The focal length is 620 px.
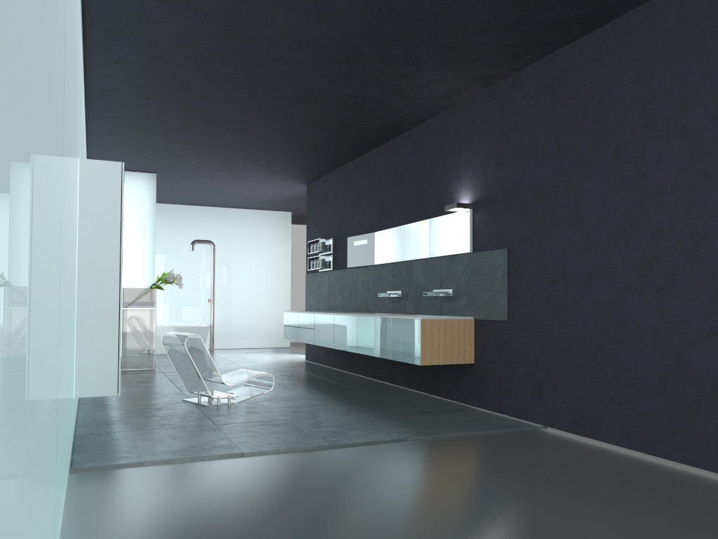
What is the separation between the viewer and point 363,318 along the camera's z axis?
870 centimetres

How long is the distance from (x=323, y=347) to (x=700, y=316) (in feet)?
27.5

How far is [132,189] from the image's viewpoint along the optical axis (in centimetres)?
1208

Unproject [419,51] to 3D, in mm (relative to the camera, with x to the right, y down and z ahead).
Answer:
(613, -2338, 6285)

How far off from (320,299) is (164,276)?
9.97ft

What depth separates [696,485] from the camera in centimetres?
436

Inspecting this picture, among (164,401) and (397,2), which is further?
(164,401)

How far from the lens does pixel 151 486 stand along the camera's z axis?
14.0 ft

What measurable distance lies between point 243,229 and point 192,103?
8.92m

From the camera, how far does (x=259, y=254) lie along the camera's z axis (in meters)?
17.0

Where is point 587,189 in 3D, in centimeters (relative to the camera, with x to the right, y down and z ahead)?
(214, -88, 583)

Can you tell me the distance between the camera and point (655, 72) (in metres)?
5.13

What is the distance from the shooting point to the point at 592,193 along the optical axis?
5.77 metres

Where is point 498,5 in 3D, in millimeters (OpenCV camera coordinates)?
(1193, -2366, 5300)

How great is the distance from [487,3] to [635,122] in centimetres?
162

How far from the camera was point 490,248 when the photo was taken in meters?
7.23

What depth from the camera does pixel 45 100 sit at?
177cm

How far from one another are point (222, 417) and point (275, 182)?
7446mm

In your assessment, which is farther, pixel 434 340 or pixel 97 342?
pixel 434 340

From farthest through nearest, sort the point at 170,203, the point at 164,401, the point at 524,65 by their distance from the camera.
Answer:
the point at 170,203
the point at 164,401
the point at 524,65

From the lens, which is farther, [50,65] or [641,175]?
[641,175]

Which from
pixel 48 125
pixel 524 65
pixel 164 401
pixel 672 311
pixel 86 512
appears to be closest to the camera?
pixel 48 125

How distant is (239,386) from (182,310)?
7483mm
